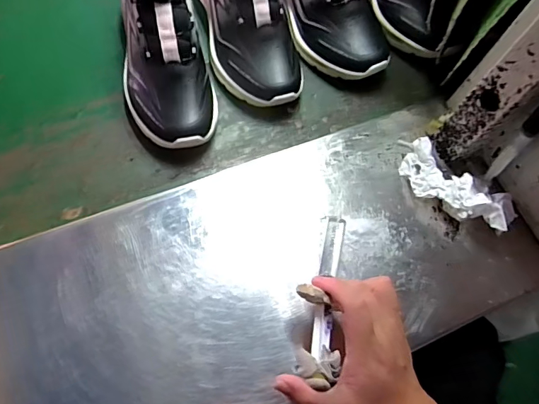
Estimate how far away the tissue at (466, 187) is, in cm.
46.8
